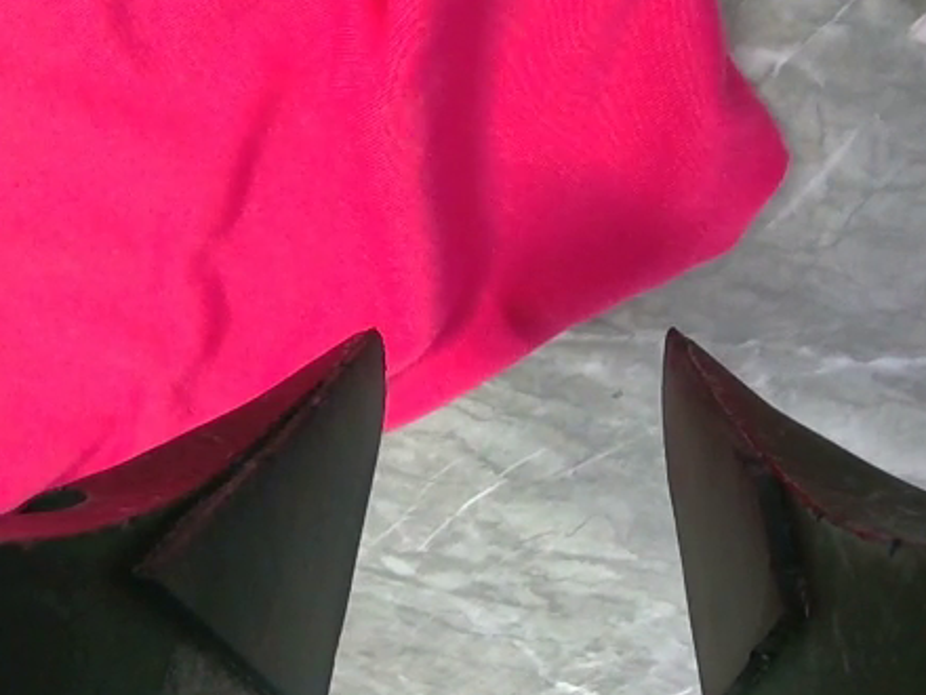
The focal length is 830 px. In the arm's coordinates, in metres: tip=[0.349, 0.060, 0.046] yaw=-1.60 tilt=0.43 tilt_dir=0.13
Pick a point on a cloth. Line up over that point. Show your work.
Cloth: at (268, 53)
Going straight down, the gripper lands at: (536, 274)
Gap right in the picture ≈ -0.052 m
Gap up in the picture ≈ 0.046 m
Picture right, in the arm's axes = (cos(yaw), sin(yaw)) = (cos(-1.60), sin(-1.60)) = (-0.029, -1.000)
Picture up, in the arm's axes = (-sin(yaw), cos(yaw)) = (1.000, -0.029)
Move = gap right × picture right + gap up × picture up = -0.052 × (-0.029, -1.000) + 0.046 × (1.000, -0.029) = (0.048, 0.051) m
Goal = tip + move = (0.349, 0.060) + (0.048, 0.051) = (0.397, 0.111) m
Length of the move = √(0.048² + 0.051²) = 0.070 m
Already lined up (within 0.02 m)? 0.070 ≥ 0.02, so no
